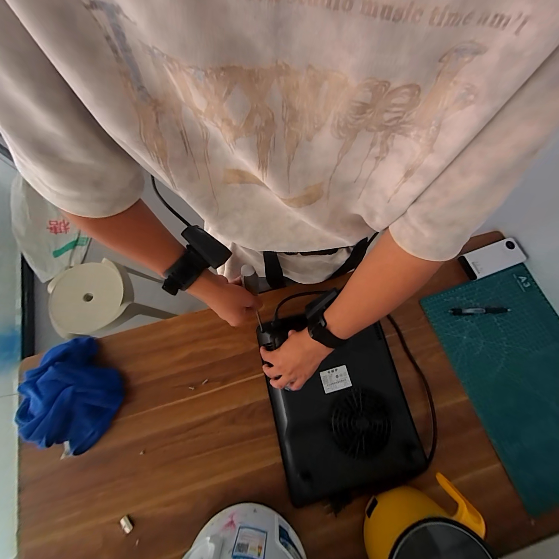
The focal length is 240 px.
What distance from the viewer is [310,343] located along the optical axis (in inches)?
14.37

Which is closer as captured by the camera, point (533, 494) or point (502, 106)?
point (502, 106)

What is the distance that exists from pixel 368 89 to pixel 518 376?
2.299ft

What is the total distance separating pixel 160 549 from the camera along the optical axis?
447 mm

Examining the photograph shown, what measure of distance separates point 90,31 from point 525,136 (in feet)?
0.95

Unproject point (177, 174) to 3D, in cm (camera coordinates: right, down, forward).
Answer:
(-9.5, -9.7, 22.6)

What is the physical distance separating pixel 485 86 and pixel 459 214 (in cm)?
8.9

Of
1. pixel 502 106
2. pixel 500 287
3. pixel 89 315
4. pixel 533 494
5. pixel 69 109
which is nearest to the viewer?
pixel 502 106

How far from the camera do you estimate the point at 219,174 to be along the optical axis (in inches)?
9.69

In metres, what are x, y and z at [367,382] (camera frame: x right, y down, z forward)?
(0.175, 0.205, 0.485)

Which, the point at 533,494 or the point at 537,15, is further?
the point at 533,494

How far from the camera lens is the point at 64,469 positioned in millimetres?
486

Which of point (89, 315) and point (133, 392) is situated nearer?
point (133, 392)

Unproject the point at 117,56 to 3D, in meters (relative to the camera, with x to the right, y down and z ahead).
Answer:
(-0.108, -0.148, 0.162)

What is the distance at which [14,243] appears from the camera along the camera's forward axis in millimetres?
1333

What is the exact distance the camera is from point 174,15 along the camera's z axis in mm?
132

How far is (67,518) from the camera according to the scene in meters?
0.47

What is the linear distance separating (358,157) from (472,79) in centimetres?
9.0

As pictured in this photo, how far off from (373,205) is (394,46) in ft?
0.46

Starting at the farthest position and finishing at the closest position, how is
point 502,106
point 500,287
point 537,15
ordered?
point 500,287 > point 502,106 > point 537,15

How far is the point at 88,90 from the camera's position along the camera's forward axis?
166 mm

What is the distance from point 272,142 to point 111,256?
154.8cm

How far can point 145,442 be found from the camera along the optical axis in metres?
0.50
